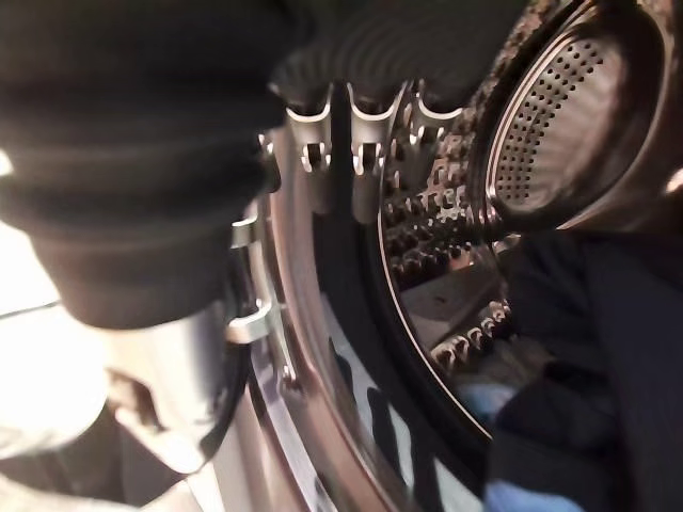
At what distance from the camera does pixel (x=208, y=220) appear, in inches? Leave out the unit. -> 2.6
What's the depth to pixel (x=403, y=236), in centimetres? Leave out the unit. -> 49.7
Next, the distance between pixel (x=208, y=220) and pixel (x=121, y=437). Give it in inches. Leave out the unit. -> 7.3
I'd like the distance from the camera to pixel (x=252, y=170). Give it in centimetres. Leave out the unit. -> 6.9
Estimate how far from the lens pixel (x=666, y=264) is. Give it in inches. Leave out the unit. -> 6.4
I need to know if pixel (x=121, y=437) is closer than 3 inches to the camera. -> no
